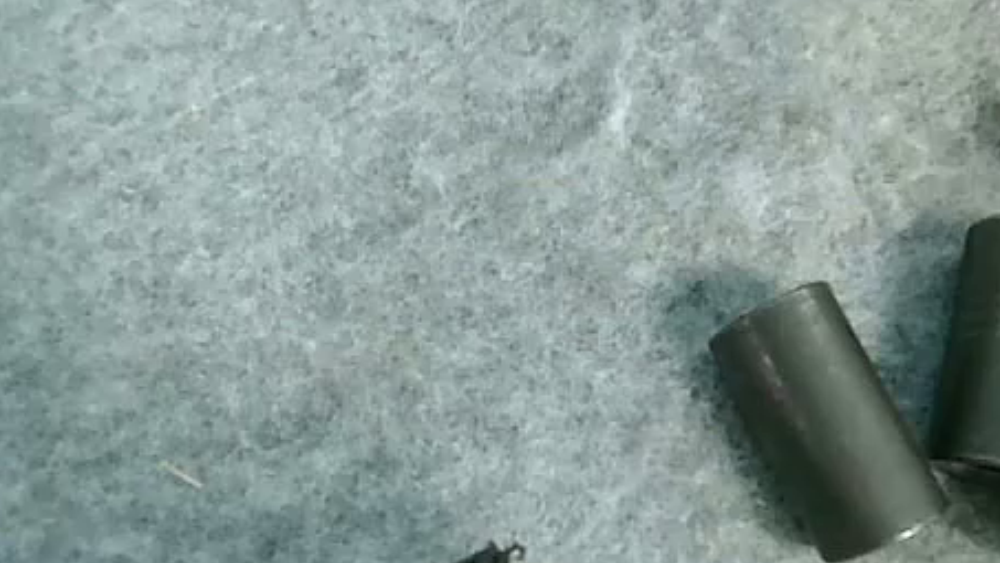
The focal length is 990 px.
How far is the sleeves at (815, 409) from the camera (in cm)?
12.4
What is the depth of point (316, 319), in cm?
14.3
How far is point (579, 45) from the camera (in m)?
0.147
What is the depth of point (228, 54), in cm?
14.7
